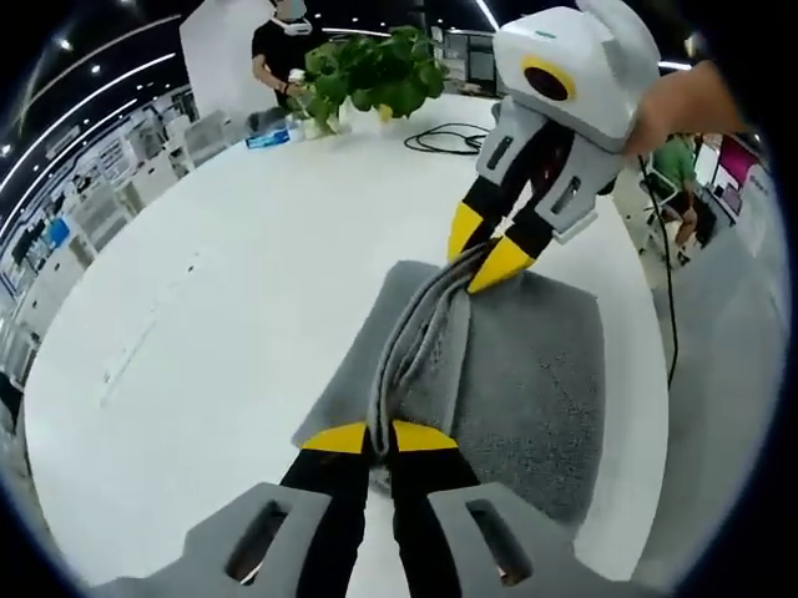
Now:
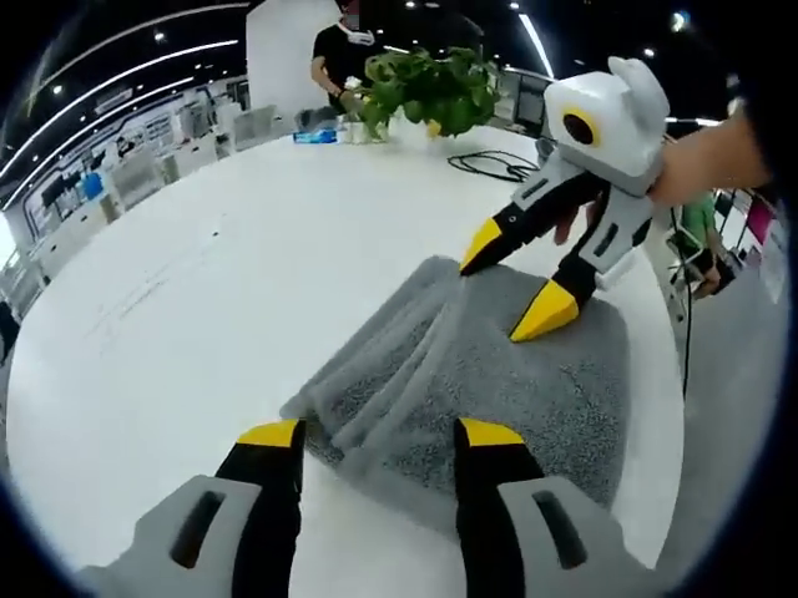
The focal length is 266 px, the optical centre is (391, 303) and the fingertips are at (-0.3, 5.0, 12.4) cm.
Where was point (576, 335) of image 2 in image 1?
[552, 326]
